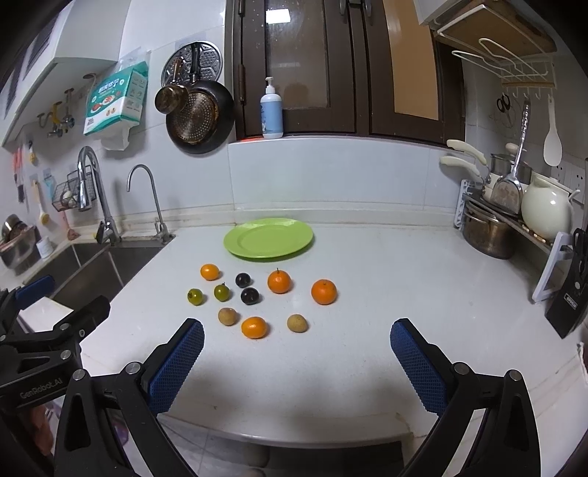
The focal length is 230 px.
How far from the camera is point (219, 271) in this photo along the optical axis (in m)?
0.427

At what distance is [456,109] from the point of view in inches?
19.52

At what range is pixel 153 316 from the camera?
0.328 metres

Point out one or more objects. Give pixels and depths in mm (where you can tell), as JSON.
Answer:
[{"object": "green plate", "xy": [268, 239], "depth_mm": 571}, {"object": "stem", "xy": [278, 270]}, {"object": "cream jug", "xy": [546, 207]}, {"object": "bigger orange", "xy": [323, 292], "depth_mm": 347}, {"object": "brownish round fruit", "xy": [227, 316], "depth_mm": 313}]

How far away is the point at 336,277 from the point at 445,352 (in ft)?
0.797

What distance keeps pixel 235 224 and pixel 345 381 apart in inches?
22.18

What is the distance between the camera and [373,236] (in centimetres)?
57.1

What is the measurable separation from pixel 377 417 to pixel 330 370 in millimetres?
85

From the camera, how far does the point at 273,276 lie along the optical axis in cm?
38.1

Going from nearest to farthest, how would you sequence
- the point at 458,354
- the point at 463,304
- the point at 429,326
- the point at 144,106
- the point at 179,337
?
the point at 179,337 < the point at 458,354 < the point at 429,326 < the point at 463,304 < the point at 144,106

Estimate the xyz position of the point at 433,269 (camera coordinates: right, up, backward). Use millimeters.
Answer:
(295, -37, -426)

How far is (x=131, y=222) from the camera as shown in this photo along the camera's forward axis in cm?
70.4

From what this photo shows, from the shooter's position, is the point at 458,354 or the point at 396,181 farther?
the point at 396,181

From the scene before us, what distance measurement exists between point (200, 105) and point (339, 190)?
0.462 m

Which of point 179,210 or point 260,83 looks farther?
point 179,210

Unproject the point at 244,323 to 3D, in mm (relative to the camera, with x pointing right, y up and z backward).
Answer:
(-73, -97, -297)

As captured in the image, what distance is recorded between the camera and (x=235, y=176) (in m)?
0.620

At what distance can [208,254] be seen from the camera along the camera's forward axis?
51.8 centimetres
